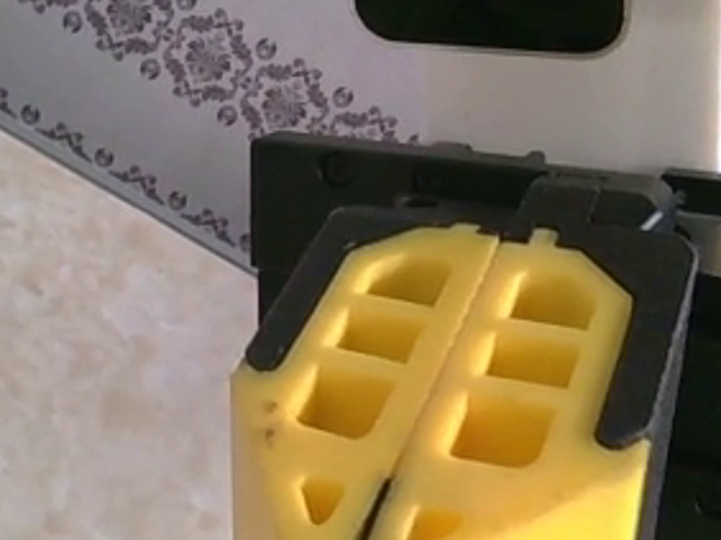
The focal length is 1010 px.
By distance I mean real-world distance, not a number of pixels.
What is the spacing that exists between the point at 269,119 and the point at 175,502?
0.303 m

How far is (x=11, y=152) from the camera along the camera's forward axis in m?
0.601

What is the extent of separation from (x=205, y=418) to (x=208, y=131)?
24.4 cm

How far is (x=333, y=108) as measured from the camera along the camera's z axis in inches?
26.67

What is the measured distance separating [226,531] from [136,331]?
0.128 metres

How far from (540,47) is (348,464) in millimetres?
72

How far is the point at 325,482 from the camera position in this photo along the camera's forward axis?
0.109 meters

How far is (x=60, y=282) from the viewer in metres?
0.542

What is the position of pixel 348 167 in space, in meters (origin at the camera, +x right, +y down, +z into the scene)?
(-0.002, -0.017, 0.169)

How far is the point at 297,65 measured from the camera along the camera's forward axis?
0.665 meters

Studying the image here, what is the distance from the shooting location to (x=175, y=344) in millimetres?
557

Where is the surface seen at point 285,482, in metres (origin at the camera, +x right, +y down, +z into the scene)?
(-0.008, 0.023, 0.110)

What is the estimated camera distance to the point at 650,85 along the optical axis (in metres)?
0.159

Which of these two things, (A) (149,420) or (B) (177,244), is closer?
(A) (149,420)

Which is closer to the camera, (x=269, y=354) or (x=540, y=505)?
(x=540, y=505)

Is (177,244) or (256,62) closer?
(177,244)

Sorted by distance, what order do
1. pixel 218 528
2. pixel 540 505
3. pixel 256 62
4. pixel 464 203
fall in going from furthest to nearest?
pixel 256 62, pixel 218 528, pixel 464 203, pixel 540 505

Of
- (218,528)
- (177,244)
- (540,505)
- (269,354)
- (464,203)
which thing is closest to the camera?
(540,505)

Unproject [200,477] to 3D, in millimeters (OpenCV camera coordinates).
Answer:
(-79, 103, 494)

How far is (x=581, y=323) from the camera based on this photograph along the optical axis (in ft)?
0.420

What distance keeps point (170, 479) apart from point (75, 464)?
0.156 ft

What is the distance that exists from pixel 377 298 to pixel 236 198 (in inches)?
23.51

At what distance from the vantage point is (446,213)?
15.2cm
